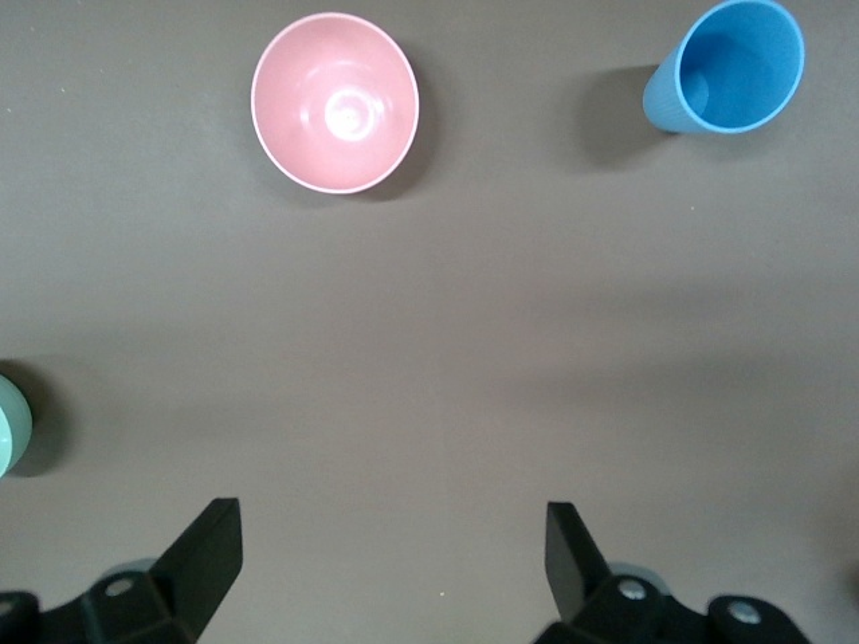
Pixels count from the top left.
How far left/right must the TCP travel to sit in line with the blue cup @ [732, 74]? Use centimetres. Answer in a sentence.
The side offset from the fingertips to the blue cup @ [732, 74] works out to 24.8 cm to the right.
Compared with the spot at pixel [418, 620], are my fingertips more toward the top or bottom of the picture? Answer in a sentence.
The fingertips are closer to the top edge than the spot at pixel [418, 620].
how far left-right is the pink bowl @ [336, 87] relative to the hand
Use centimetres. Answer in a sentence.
With respect to the gripper tips, the lateral displacement of the pink bowl @ [336, 87] is 7.0 cm to the left.
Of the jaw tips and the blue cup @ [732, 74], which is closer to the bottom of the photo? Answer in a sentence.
The jaw tips are nearer the bottom of the photo than the blue cup @ [732, 74].
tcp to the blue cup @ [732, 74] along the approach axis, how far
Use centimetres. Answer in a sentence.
The remaining forward travel before the fingers are even with the blue cup @ [732, 74] is 26.6 cm.
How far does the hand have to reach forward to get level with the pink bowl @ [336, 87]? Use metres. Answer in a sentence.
The approach depth from the fingertips to the pink bowl @ [336, 87] is about 0.312 m.
